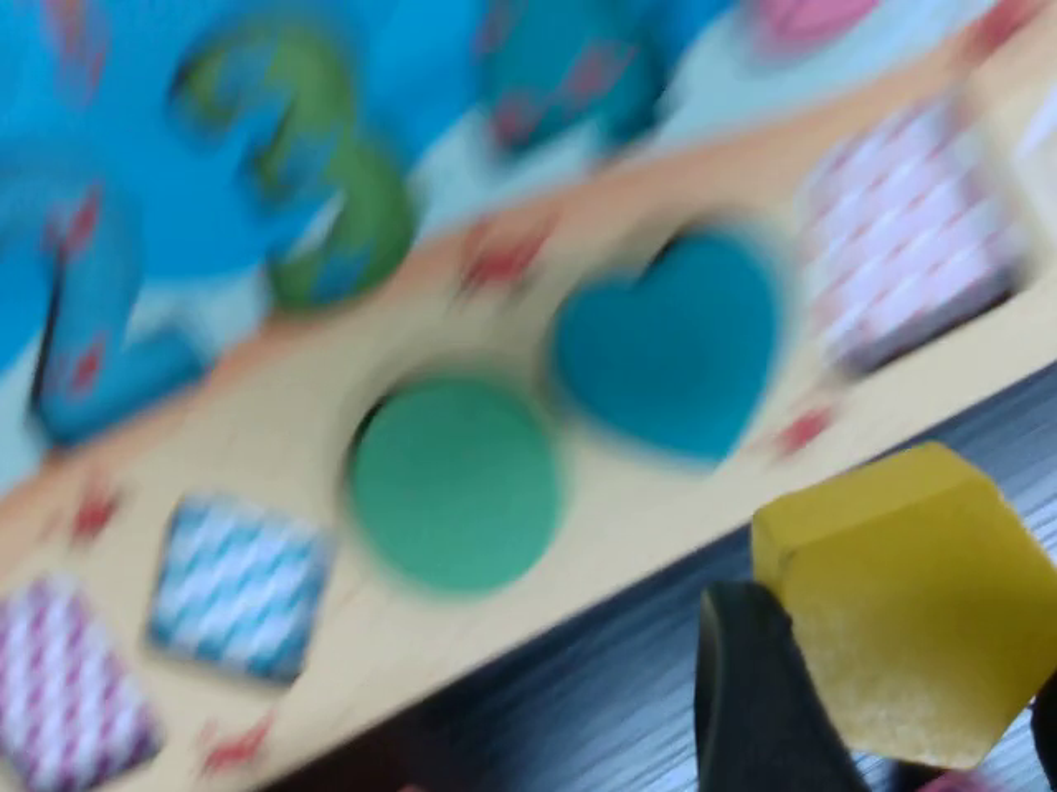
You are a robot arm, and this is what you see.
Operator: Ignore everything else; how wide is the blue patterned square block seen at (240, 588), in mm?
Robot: approximately 25 mm
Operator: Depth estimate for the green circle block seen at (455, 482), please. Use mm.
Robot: approximately 155 mm
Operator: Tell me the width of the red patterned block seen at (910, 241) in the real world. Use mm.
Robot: approximately 34 mm
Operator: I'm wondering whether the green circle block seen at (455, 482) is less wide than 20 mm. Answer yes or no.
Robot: no
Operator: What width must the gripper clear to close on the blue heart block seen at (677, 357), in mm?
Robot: approximately 32 mm
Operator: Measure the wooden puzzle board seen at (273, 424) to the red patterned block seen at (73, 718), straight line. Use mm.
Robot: approximately 59 mm
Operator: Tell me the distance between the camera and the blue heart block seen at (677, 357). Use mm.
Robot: approximately 155 mm
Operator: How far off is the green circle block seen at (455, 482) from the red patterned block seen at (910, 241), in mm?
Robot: approximately 84 mm
